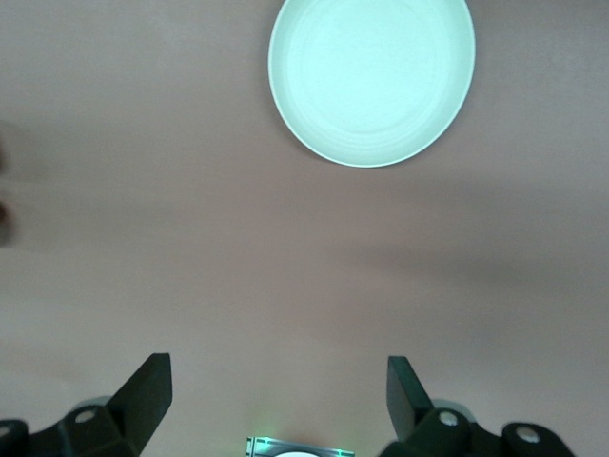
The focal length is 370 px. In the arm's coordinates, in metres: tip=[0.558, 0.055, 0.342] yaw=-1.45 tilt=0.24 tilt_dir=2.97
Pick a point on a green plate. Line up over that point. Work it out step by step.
Green plate: pixel (372, 80)
Spot straight below the gripper: (313, 188)
Gap right in the image ≈ 0.070 m
Gap up in the image ≈ 0.131 m
Image right, in the arm's axes = (cos(yaw), sin(yaw)) = (cos(-1.45), sin(-1.45)) = (0.121, -0.993)
Image up, in the arm's axes = (-sin(yaw), cos(yaw)) = (0.993, 0.121)
Move = gap right × image right + gap up × image up = 0.070 × (0.121, -0.993) + 0.131 × (0.993, 0.121) = (0.139, -0.054) m
Target = tip + move = (0.558, 0.055) + (0.139, -0.054) = (0.697, 0.001) m
Length of the move = √(0.139² + (-0.054)²) = 0.149 m
Lined up before the move (within 0.02 m)? 0.149 ≥ 0.02, so no
